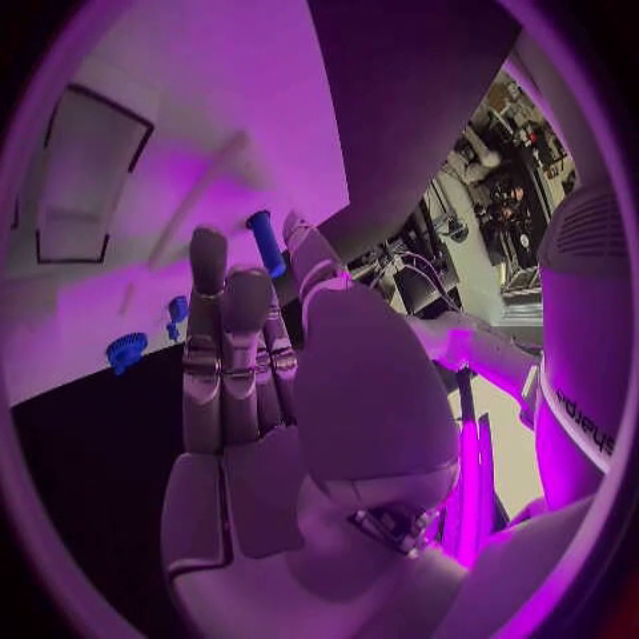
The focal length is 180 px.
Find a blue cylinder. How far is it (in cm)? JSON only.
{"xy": [258, 222], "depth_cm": 13.1}
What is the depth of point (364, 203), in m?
0.242
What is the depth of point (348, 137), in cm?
11.4
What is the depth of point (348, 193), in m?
0.195
